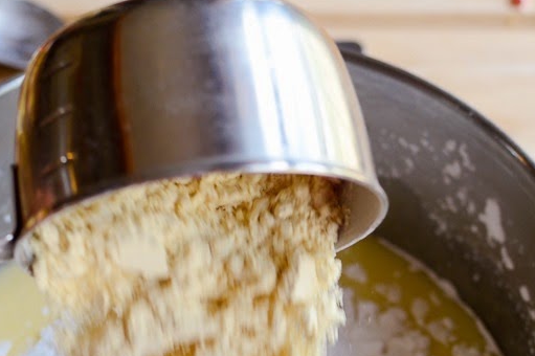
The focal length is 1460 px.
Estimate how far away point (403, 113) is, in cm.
48.4
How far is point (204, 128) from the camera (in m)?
0.357
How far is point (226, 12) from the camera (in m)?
0.375
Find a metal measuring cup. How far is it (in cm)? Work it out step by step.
Pixel: (184, 109)
Opposite edges: (18, 131), (351, 87)
Span in the image = √((351 − 18)² + (131 − 87)²) = 336 px
True span ≈ 8.5 cm
Distance = focal length × true span ÷ span in the image = 1460 × 8.5 ÷ 336 = 36.9 cm
